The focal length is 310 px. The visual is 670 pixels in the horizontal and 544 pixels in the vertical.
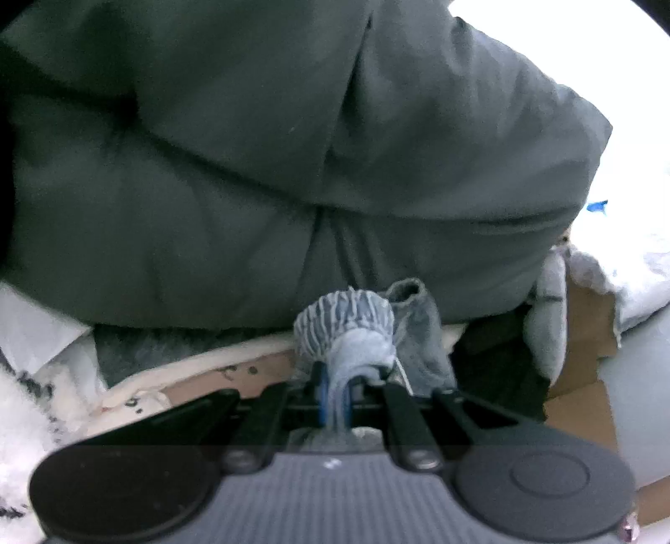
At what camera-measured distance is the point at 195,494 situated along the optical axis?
42 mm

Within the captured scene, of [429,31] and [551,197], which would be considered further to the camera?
[551,197]

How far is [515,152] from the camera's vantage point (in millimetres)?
251

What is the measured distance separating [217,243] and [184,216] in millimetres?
37

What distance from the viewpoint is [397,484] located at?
1.92 inches

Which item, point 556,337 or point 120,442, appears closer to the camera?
point 120,442

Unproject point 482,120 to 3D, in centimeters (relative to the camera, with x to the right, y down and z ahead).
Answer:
(12.5, -13.7, 22.2)

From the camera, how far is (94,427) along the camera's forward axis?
194mm

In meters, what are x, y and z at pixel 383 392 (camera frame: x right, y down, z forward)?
(0.014, 0.036, 0.092)

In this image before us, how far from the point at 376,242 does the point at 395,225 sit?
26mm

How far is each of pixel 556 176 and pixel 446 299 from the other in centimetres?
21.6

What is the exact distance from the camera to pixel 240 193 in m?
0.226

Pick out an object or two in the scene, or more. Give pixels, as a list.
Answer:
- bunched elastic waistband [344,322]

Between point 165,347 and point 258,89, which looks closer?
point 258,89

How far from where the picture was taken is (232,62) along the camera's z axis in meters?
0.159

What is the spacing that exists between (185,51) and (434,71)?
0.600 ft

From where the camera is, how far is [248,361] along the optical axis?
13.81 inches

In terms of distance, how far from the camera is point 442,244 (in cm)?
32.2
